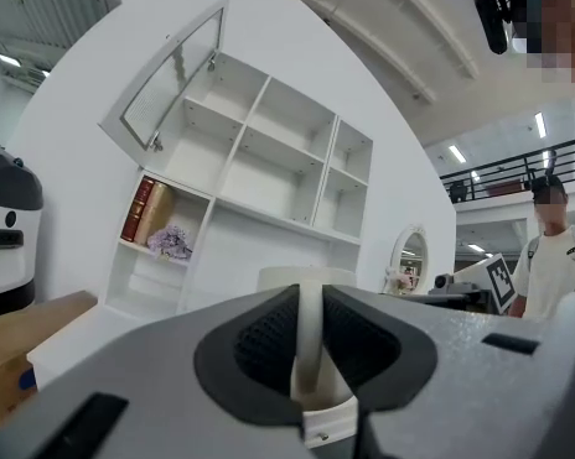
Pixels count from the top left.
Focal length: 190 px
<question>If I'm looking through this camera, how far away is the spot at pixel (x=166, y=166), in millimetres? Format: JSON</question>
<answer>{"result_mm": 763}</answer>
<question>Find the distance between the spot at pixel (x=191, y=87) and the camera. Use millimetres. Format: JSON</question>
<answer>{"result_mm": 587}</answer>
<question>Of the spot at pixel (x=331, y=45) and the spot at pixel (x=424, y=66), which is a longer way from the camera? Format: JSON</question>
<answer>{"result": "spot at pixel (x=424, y=66)"}</answer>
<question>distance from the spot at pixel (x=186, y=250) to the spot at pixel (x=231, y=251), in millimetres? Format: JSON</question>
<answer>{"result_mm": 279}</answer>
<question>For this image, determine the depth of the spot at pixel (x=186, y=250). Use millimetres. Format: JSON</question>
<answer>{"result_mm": 623}</answer>
